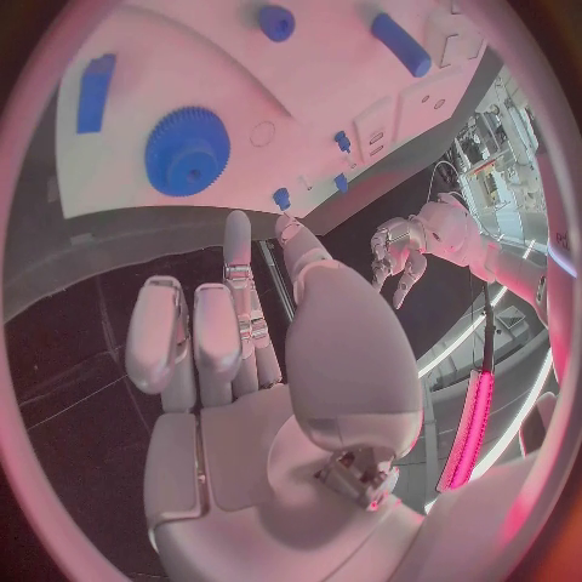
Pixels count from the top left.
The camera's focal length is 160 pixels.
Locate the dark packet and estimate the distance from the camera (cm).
This image doesn't seem to have a dark packet in it.

how much further back is the surface at 270,201 compared to the surface at 280,113
around 12.9 cm

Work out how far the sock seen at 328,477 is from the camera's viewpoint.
I don't see any sock in this image.

Point to the gear, then give the depth in cm.
187,149, 7.8 cm

